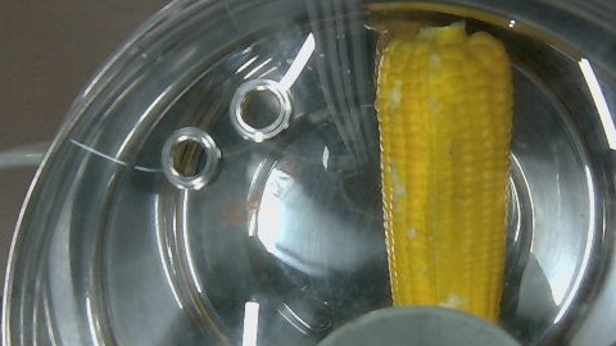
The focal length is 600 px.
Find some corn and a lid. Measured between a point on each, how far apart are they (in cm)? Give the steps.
Corn: pixel (444, 80), depth ~ 20.3 cm
Lid: pixel (199, 236), depth ~ 26.6 cm
Offset across the image ~ 11.5 cm
Depth offset = 26.6 - 20.3 = 6.3 cm
Straight-line distance = sqrt(offset across the image**2 + depth offset**2) = sqrt(11.5**2 + 6.3**2) = 13.1 cm
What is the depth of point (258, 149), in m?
0.265
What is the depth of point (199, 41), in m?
0.173
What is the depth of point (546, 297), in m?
0.284
